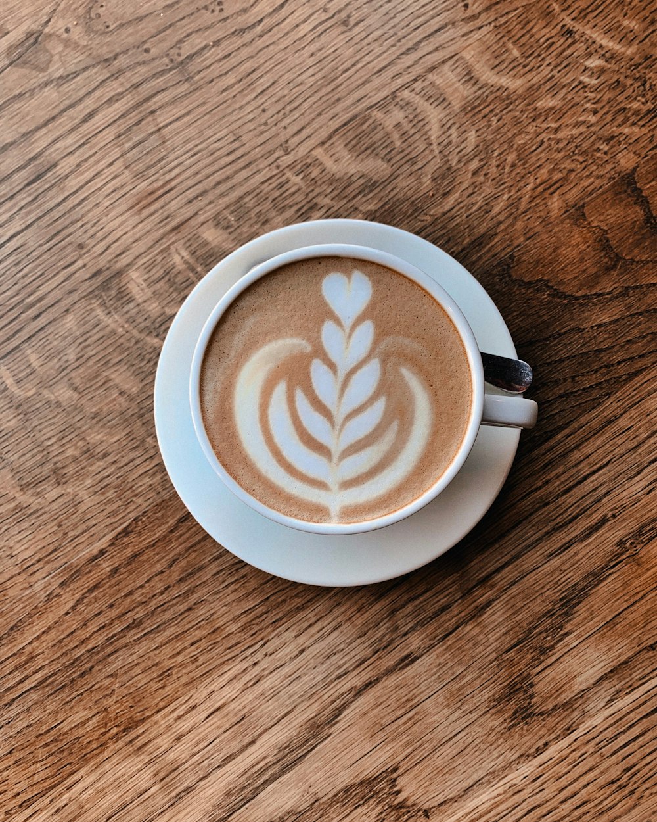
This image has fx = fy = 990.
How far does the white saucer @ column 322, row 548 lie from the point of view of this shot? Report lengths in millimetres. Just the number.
391

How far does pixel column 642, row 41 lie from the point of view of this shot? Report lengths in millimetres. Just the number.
412

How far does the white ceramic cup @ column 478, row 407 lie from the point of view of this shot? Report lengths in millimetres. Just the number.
361

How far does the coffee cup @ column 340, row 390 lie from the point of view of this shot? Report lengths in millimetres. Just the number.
370

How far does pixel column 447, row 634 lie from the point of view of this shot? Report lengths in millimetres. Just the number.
415

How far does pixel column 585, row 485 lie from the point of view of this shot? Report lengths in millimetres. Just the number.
415

